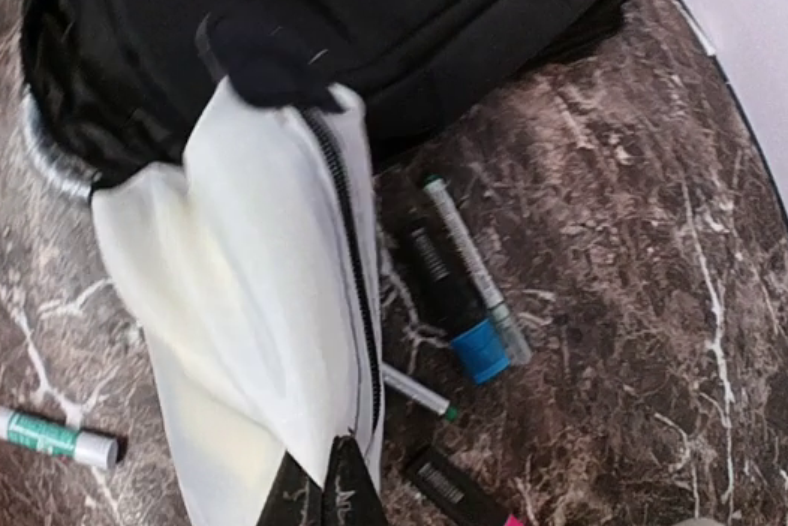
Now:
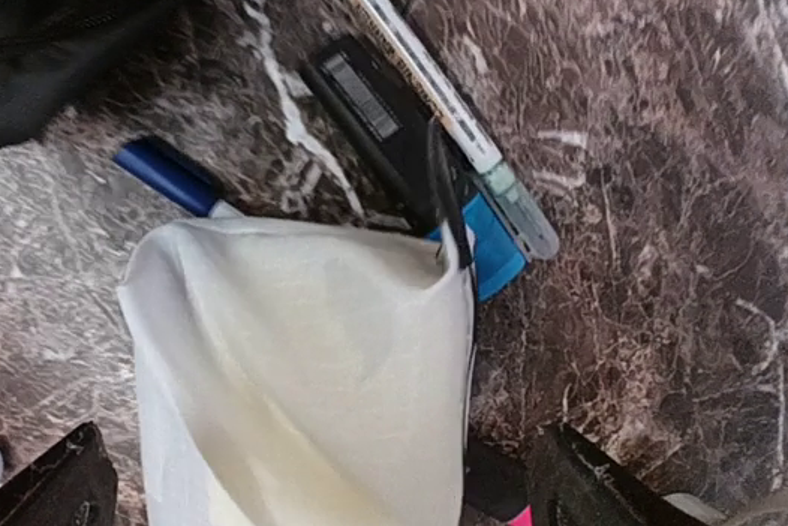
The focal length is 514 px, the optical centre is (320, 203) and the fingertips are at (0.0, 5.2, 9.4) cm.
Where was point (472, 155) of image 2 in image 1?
[485, 296]
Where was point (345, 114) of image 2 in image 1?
[418, 262]
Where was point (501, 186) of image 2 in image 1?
[499, 317]
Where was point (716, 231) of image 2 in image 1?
[640, 364]
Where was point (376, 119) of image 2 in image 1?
[435, 268]
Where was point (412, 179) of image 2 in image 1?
[450, 304]
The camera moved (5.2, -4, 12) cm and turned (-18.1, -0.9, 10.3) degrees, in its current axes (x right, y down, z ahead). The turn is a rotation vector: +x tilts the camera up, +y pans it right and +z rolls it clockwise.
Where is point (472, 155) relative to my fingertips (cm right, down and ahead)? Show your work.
Match in image 1: (485, 296)
Lens distortion: too large to triangulate
Depth ≈ 17.7 cm
Right of the camera ≈ 5.4 cm
Down from the camera ≈ -1.7 cm
Offset = (right, down, depth) - fingertips = (5.4, -1.7, 17.7) - (0.0, 5.2, 9.4) = (5.4, -6.9, 8.3) cm
Between the fingers? no
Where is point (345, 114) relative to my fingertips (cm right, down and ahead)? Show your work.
Match in image 1: (418, 262)
Lens distortion: small
Corrected for the turn = (418, 262) rotated by (18.1, 0.9, -10.3) degrees = (423, 79)
Disparity in x = 423 - 345 = 78 px
Pixels from centre = 423 - 320 = 103 px
Depth = (focal length · move right - pixels from centre · move ahead) / disparity = (514 · 5.2 - 103 · 12) / 78 = (2672.8 - 1236) / 78 = 1436.8 / 78 = 18.4 cm
Right of the camera = (x - centre x) · depth / focal length = (345 - 320) · 18.4 / 514 = 0.9 cm
Down from the camera = (y - centre y) · depth / focal length = (114 - 203) · 18.4 / 514 = -3.2 cm
Offset = (right, down, depth) - fingertips = (0.9, -3.2, 18.4) - (0.0, 5.2, 9.4) = (0.9, -8.4, 9.0) cm
Between the fingers? no
